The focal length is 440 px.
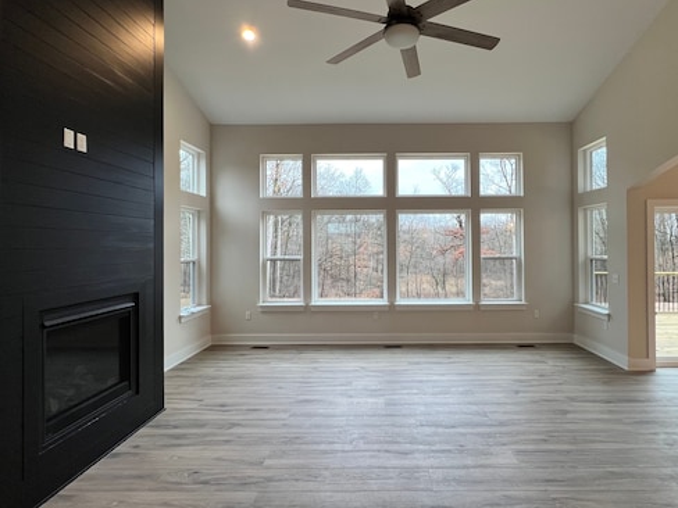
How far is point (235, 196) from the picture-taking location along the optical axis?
6.45m

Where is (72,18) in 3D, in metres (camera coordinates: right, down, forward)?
(-1.62, -1.45, 2.85)

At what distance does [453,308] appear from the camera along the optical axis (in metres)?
6.21

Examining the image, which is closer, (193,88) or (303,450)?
(303,450)

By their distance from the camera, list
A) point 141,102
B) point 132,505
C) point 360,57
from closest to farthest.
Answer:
point 132,505
point 141,102
point 360,57

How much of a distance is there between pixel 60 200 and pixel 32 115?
484mm

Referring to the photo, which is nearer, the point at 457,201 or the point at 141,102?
the point at 141,102

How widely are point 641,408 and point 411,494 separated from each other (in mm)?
2414

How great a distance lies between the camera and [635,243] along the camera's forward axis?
4.66m

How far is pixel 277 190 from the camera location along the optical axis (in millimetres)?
6511

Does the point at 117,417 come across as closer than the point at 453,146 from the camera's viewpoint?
Yes

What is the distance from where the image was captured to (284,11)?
13.7 feet

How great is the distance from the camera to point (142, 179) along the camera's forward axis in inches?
144

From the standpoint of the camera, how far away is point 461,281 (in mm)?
6342

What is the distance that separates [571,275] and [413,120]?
3140mm

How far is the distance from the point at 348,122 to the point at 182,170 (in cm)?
229

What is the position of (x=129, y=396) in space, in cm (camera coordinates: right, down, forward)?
(-154, 105, 349)

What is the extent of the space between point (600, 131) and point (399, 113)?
8.43 feet

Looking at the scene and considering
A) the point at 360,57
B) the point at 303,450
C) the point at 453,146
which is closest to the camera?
the point at 303,450

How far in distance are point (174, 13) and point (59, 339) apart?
317cm

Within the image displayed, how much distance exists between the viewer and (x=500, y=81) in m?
5.12

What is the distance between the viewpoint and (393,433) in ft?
10.7

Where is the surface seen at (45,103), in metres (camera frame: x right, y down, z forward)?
(-1.63, -0.85, 2.62)
